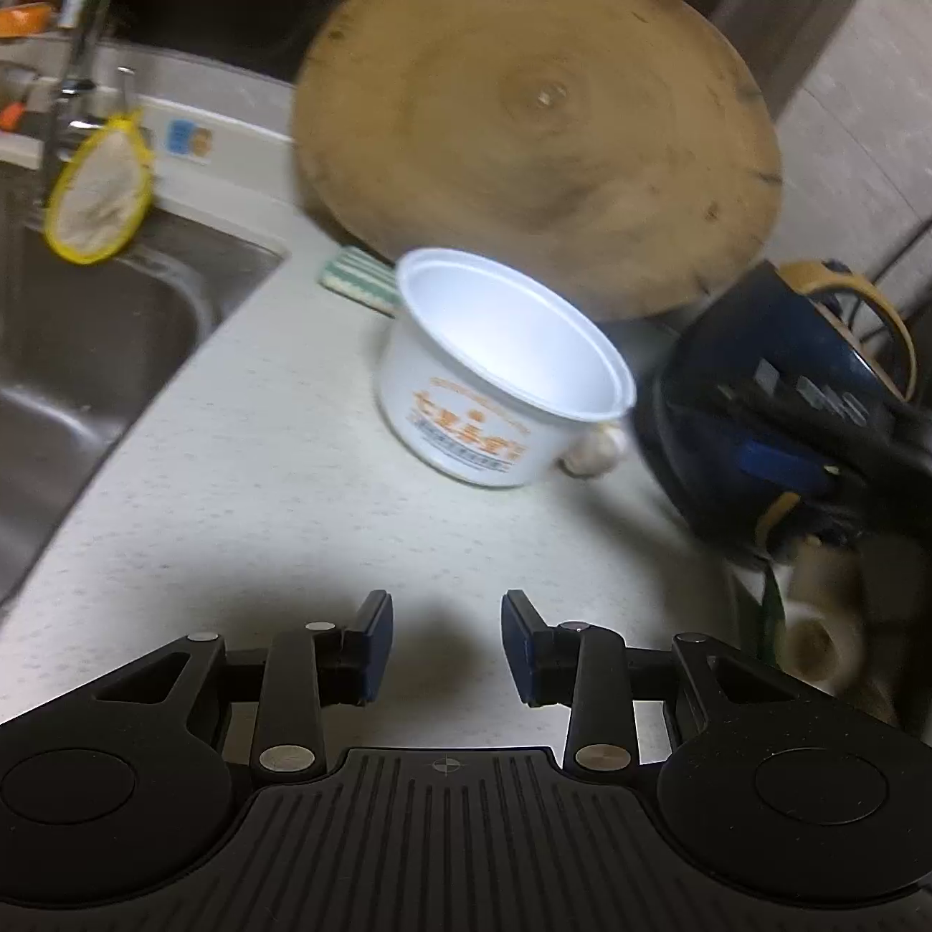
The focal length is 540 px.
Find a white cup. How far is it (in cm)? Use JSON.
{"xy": [464, 380], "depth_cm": 24.2}
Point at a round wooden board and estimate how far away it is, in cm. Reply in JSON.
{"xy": [595, 147], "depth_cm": 34.1}
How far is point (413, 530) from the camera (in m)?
0.27
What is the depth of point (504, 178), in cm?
36.1
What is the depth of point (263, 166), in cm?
41.9
